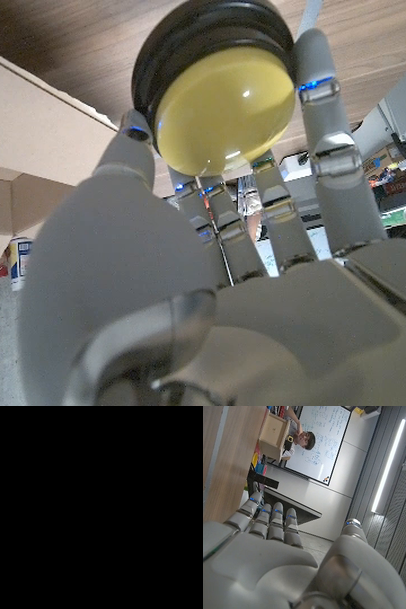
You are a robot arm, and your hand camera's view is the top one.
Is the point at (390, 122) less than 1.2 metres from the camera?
No.
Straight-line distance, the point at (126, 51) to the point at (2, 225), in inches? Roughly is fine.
approx 13 inches
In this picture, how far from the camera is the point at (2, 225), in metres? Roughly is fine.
Roughly 0.40 metres from the viewpoint.
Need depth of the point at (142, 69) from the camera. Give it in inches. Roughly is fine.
The point at (142, 69) sits about 4 inches away.
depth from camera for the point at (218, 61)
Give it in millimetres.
I'd say 101 millimetres.
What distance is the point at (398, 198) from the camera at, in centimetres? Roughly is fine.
Roughly 192 centimetres.
